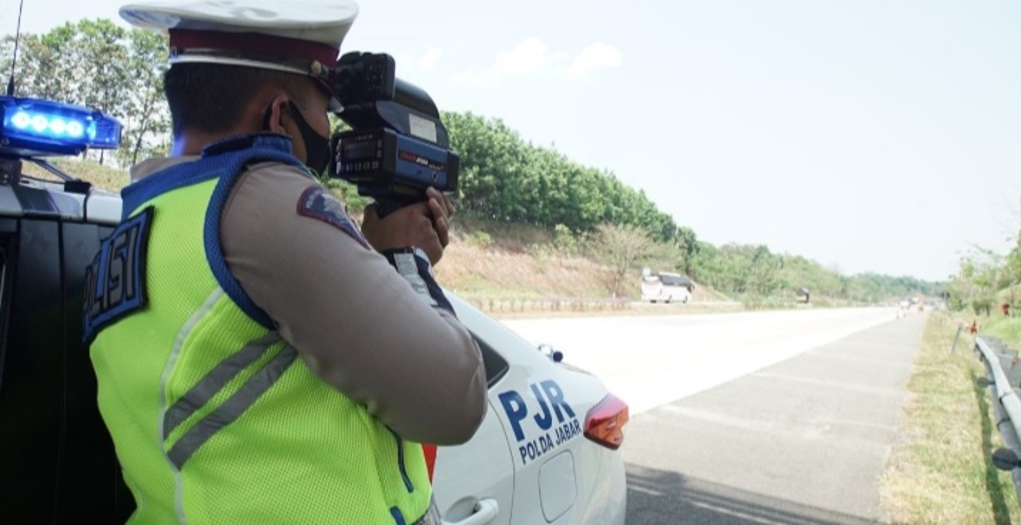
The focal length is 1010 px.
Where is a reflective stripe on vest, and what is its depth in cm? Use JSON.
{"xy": [231, 403], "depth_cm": 136.1}
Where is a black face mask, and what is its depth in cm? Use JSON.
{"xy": [310, 140], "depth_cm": 155.7}
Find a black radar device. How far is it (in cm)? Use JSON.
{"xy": [388, 134], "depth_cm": 167.6}
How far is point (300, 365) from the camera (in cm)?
139.4
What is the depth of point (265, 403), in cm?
137.6
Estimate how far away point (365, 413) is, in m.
1.44
